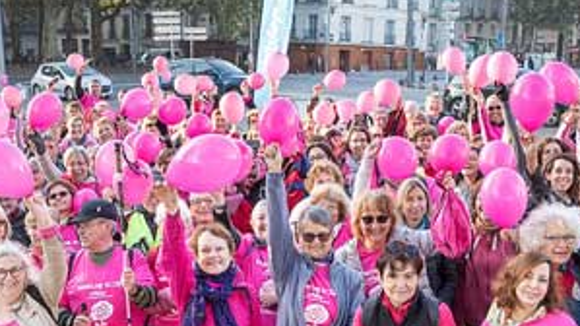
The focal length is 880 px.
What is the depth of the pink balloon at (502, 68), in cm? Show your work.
Opposite edges: (502, 50), (502, 85)
Physical span ≈ 28.0 cm
Apparent span = 85 - 50 = 35 px
Distance = focal length * physical span / apparent span = 880 * 28.0 / 35 = 704.0 cm
